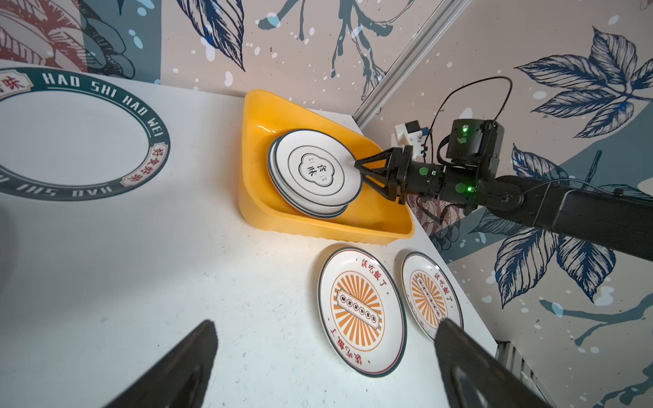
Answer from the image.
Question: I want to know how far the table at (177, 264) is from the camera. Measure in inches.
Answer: Around 10.3 in.

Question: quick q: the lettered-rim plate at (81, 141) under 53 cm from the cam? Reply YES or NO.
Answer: YES.

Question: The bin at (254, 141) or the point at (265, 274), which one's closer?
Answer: The point at (265, 274).

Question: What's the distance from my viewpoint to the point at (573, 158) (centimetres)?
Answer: Around 45.7 cm.

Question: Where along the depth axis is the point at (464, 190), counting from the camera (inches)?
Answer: Around 13.9 in.

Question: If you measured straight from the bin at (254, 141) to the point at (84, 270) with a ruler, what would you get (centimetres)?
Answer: Around 28.1 cm.

